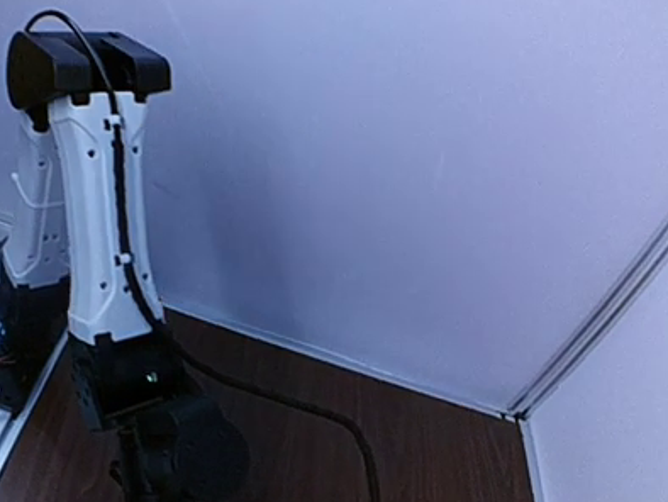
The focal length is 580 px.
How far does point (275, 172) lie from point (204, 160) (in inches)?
3.63

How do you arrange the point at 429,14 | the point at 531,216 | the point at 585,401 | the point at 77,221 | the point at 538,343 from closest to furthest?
the point at 77,221, the point at 429,14, the point at 531,216, the point at 585,401, the point at 538,343

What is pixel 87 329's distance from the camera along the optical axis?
373 mm

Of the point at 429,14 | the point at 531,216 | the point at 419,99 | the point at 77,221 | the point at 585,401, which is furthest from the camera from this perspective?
the point at 585,401

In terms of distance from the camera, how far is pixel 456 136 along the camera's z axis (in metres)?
0.692

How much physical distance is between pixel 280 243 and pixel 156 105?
9.81 inches

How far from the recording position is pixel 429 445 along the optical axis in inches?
30.83

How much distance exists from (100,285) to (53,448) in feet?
0.952

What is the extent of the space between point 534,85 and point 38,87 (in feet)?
1.772

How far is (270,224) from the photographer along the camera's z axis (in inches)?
30.34

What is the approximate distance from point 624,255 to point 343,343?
450 mm

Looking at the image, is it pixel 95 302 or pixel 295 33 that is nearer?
pixel 95 302

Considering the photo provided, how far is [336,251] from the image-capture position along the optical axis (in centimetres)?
79.3

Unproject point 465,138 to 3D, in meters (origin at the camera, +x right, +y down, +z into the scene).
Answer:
(0.163, -0.140, 0.692)

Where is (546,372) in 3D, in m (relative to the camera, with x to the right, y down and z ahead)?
(0.358, 0.195, 0.904)

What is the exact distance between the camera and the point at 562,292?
0.822m

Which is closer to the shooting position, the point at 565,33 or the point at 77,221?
the point at 77,221

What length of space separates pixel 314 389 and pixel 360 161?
0.314 meters

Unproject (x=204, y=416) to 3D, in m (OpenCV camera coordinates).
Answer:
(-0.083, 0.107, 0.356)

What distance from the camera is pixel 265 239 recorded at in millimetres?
784

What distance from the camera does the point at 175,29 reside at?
2.034 ft

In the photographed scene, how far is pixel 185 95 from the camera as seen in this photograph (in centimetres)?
66.8
